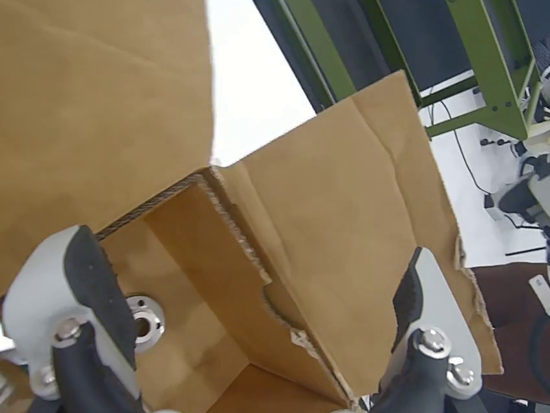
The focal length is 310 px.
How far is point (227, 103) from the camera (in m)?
0.39
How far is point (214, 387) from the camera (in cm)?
34.9
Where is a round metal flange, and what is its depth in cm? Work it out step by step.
Pixel: (149, 319)
Endpoints: (143, 295), (151, 347)
Size in pixels = sqrt((151 - 143)**2 + (347 - 295)**2) = 53 px
Physical size ~ 5.1 cm
Distance from the camera = focal length * physical size / size in pixels = 310 * 5.1 / 53 = 29.8 cm
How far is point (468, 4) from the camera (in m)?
0.55
